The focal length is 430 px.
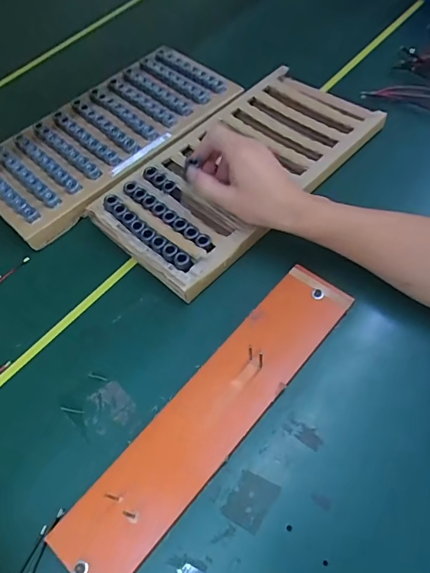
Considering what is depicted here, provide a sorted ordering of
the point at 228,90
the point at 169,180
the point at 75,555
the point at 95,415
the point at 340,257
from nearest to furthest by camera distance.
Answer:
the point at 75,555 → the point at 95,415 → the point at 340,257 → the point at 169,180 → the point at 228,90

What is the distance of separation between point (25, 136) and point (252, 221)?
35.4cm

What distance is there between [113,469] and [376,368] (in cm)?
25.8

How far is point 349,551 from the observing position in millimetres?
331

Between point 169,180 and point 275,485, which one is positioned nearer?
point 275,485

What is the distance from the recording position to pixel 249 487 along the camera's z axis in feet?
1.176

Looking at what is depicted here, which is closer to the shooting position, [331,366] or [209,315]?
[331,366]

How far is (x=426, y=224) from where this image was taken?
411mm

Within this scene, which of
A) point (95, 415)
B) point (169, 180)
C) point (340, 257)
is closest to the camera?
point (95, 415)

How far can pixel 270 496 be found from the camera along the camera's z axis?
0.355 metres

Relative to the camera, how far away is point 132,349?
0.433m

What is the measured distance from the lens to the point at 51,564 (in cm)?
33.4

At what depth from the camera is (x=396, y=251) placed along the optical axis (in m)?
0.421

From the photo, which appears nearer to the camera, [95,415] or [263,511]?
[263,511]

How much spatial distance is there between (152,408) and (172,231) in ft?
0.626

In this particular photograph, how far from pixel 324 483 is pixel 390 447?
6.6cm

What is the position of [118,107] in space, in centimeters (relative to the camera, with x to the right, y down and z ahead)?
(-13.4, -24.8, 60.0)

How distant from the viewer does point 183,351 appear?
431mm

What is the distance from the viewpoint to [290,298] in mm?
440

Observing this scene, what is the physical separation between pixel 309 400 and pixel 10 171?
462mm

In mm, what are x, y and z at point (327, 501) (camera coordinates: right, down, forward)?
(94, 179, 352)

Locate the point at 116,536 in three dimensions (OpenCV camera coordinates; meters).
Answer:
(-0.079, 0.201, 0.337)

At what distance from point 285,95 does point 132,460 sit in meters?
0.505
